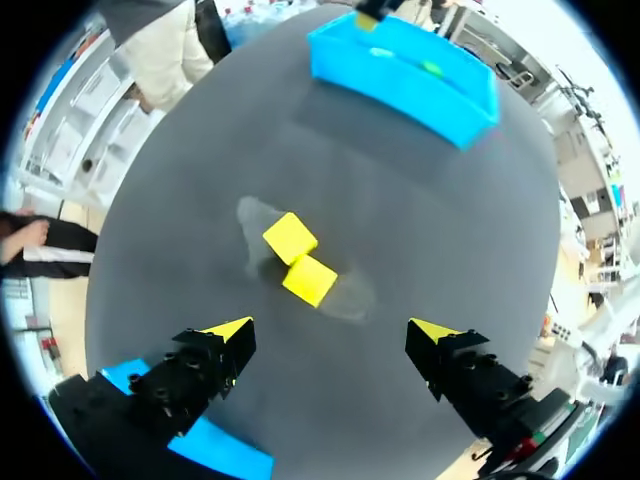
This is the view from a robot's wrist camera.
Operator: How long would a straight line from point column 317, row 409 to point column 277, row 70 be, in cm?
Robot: 43.0 centimetres
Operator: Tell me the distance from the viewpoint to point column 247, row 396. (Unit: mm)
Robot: 166 millimetres
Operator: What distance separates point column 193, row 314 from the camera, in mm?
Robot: 175 millimetres
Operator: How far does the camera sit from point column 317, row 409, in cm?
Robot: 16.8 centimetres
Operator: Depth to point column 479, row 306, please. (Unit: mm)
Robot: 192 millimetres
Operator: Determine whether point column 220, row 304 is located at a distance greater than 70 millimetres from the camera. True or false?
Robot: true
